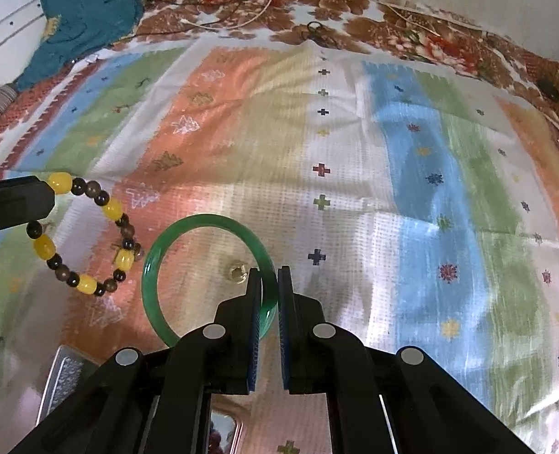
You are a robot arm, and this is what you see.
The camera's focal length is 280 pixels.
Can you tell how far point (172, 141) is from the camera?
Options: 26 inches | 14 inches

14 inches

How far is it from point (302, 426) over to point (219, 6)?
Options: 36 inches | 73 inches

36 inches

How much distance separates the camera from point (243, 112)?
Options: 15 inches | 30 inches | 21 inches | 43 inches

15 inches

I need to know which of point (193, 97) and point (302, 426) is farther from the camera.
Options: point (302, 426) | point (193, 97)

point (193, 97)

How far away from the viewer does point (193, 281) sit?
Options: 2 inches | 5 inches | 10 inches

10 inches

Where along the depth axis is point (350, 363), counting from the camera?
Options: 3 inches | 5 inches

3 inches

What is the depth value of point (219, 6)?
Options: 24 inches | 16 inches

24 inches

